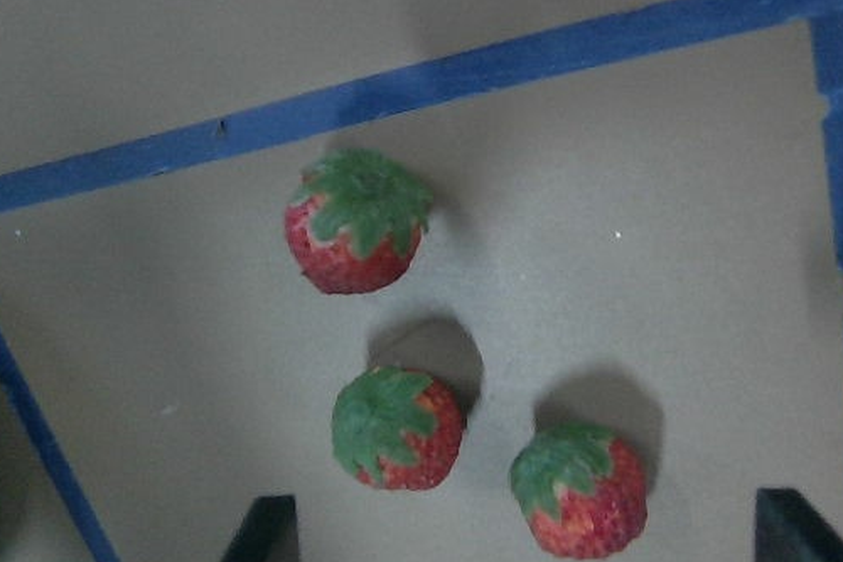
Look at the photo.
1. What's the minimum gripper opening that fits around the strawberry at (356, 211)?
30 mm
2. the depth at the strawberry at (356, 211)?
171 mm
